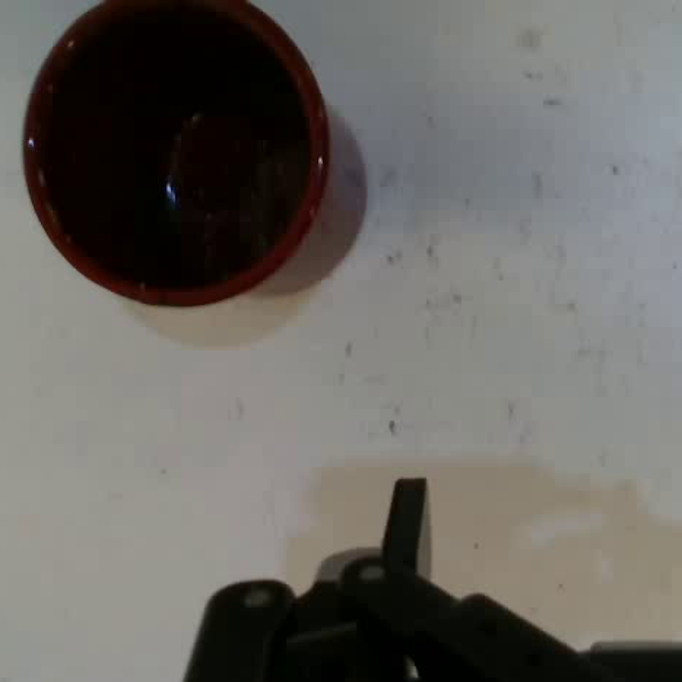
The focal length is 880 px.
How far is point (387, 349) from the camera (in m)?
0.36
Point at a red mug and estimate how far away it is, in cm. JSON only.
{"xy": [177, 124], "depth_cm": 35.4}
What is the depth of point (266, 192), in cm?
36.3
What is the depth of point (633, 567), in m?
0.35
